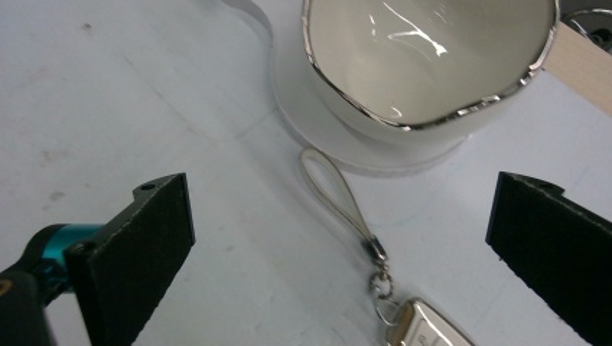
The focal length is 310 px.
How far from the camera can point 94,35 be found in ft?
0.839

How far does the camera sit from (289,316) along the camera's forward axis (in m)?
0.197

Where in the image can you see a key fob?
[425, 332]

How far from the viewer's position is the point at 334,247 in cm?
21.1

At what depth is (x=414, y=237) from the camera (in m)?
0.215

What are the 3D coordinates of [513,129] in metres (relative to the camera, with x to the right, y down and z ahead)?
(0.162, -0.035, 0.241)

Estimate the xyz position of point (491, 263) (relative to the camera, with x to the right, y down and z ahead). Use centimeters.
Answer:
(12.7, 6.1, 21.1)

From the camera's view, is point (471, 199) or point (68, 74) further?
point (68, 74)

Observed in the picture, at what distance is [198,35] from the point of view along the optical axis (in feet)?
0.847

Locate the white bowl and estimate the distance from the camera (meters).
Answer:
[425, 59], 0.232 meters

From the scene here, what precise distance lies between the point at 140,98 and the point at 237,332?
18.3 cm

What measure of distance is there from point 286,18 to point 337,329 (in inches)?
9.11

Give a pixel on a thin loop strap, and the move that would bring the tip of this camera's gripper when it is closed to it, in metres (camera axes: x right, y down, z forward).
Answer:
[335, 196], offset (0.013, 0.008, 0.109)

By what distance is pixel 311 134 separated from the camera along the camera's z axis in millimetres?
220

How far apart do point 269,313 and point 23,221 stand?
0.176 meters

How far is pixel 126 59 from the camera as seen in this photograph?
0.249m

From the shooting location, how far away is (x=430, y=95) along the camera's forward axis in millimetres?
224

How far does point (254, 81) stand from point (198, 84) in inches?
1.73

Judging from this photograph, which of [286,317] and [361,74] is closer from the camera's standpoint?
[286,317]

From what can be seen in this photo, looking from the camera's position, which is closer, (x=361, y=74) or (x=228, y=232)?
(x=228, y=232)
